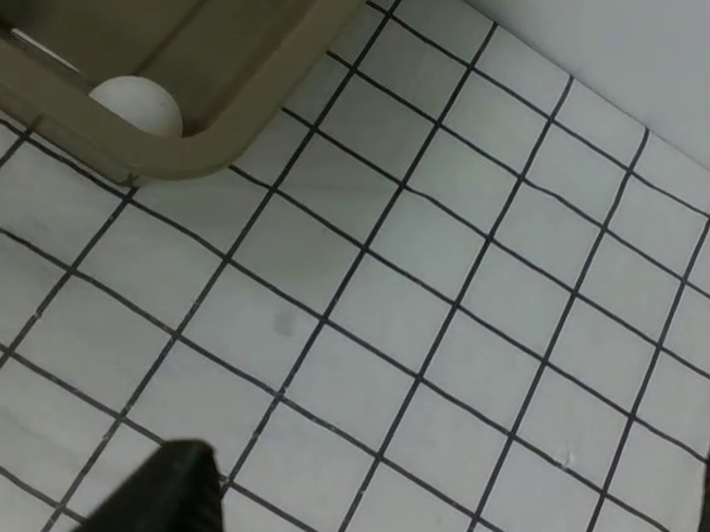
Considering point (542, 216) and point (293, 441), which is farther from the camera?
point (542, 216)

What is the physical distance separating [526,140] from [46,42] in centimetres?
23.1

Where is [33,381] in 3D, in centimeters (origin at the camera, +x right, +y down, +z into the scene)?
(-12.2, 4.4, 44.9)

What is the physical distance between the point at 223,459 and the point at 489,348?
0.434 feet

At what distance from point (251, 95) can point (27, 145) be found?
120mm

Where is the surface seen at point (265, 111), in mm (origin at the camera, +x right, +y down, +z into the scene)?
(-33, -56, 418)

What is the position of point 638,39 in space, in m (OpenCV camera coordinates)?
(0.139, -0.111, 0.552)

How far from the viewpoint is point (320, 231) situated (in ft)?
1.683

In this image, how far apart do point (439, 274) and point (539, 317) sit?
5.2 cm

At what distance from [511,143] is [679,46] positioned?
9.4 cm

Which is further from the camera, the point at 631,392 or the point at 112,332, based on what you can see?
the point at 631,392

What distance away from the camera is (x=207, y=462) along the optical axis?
111 millimetres

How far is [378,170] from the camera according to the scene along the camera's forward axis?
1.753 feet

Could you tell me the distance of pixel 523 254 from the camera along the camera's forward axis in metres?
0.543

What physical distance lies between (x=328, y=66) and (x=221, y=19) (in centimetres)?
5.5

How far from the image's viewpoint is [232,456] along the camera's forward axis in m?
0.463

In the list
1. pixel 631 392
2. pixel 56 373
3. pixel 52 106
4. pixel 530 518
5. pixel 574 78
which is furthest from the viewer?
pixel 574 78

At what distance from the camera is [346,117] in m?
0.539

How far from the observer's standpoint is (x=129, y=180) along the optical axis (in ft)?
1.593

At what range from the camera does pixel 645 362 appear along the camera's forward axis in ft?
1.776

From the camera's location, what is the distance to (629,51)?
1.839 ft

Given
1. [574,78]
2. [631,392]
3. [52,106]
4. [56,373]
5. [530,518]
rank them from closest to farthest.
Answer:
[52,106]
[56,373]
[530,518]
[631,392]
[574,78]

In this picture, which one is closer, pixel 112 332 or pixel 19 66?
pixel 19 66
